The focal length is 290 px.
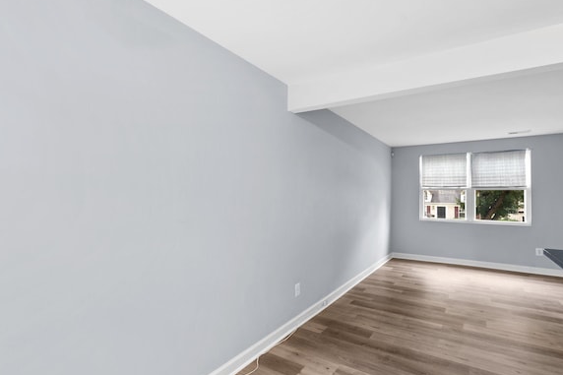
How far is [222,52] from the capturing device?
2194 millimetres

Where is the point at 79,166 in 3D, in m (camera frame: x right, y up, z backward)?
(-0.96, 0.10, -1.41)

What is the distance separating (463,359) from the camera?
7.68ft

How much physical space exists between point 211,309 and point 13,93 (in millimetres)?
1613

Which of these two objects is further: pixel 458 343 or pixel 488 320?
pixel 488 320

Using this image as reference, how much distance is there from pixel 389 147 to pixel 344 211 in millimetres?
2806

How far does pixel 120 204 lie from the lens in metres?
1.56

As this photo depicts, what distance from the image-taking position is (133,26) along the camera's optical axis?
1.65 meters

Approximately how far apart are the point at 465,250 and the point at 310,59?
5.09 meters

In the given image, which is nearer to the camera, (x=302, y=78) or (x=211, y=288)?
(x=211, y=288)

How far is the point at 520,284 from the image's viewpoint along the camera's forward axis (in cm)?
429

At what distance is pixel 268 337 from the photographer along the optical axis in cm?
257

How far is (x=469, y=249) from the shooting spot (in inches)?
214

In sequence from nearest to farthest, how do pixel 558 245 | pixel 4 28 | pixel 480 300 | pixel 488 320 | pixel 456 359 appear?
pixel 4 28 < pixel 456 359 < pixel 488 320 < pixel 480 300 < pixel 558 245

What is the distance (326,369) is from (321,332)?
633 mm

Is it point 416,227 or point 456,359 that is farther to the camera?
point 416,227

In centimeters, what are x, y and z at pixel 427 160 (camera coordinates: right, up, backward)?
(306, 55, -595)

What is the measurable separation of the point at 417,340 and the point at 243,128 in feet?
8.32

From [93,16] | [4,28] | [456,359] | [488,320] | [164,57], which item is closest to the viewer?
[4,28]

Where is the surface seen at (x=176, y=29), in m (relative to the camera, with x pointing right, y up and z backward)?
(-0.66, 1.00, -1.87)

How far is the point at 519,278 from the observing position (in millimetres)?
4650

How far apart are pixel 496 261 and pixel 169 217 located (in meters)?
5.91

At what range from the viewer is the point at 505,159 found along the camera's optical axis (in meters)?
5.23
